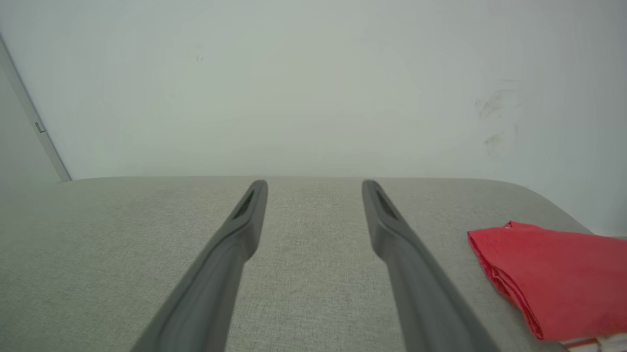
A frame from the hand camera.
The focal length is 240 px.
**Identify whichever of the spot at column 180, row 152 and the spot at column 394, row 103 lies farther from the camera.**
the spot at column 180, row 152

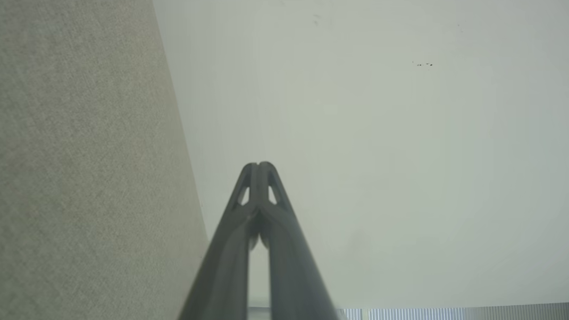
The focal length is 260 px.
**Identify whichever of the spot at column 386, row 267 and the spot at column 98, row 80 lies farther from the camera.**
the spot at column 386, row 267

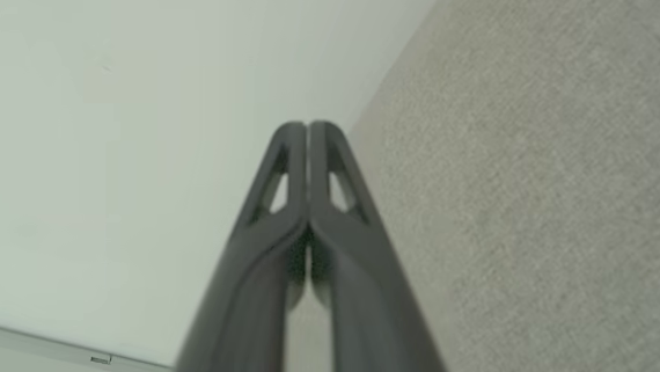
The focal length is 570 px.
**Identify whichever of the spot at column 291, row 94 and the spot at column 483, row 320 lies farther from the camera.**
the spot at column 291, row 94

